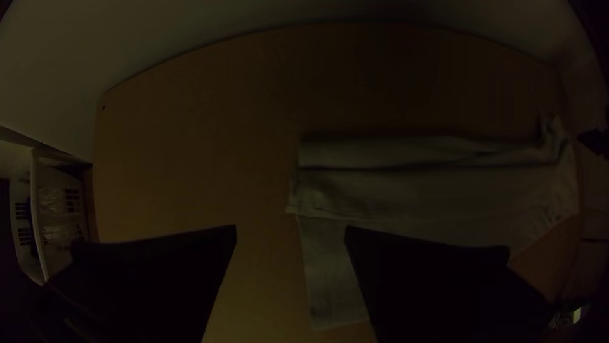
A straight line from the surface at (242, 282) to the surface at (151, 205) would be 0.14 metres long.
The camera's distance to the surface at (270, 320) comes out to 0.20 metres.
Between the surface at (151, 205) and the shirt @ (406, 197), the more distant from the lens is the surface at (151, 205).
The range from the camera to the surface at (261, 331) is 0.20 metres.
